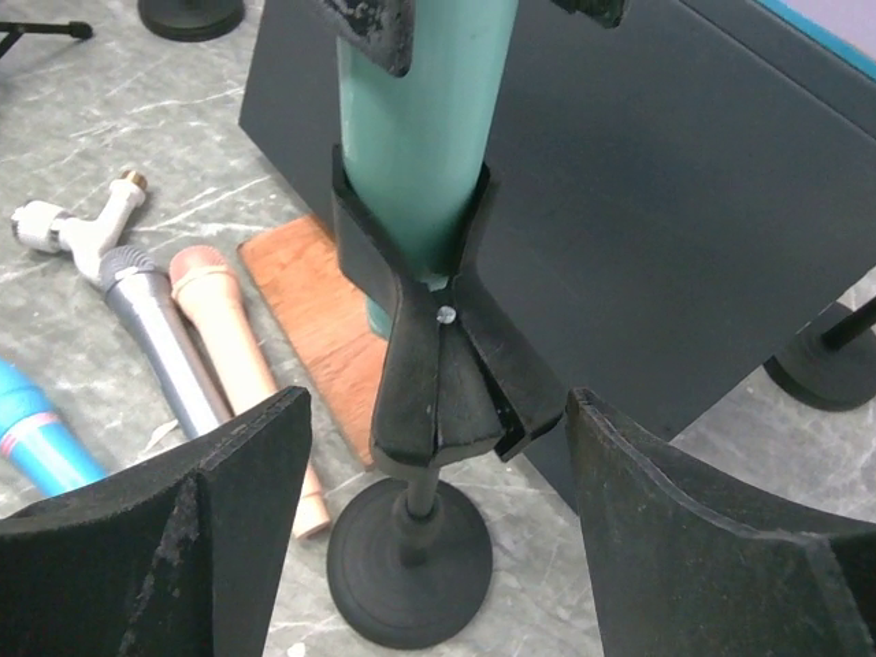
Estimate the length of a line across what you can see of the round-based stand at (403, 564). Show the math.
Physical size ≈ 10.7 cm
Opposite edges: (327, 564), (492, 564)
Apparent size = 492 − 327 = 165 px
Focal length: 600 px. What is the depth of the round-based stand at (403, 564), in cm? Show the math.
Depth = focal length × physical size ÷ apparent size = 600 × 10.7 ÷ 165 = 38.9 cm
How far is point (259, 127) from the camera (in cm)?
51.2
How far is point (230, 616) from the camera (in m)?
0.100
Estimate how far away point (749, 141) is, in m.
0.266
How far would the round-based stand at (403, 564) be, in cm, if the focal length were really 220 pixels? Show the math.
Depth = focal length × physical size ÷ apparent size = 220 × 10.7 ÷ 165 = 14.3 cm
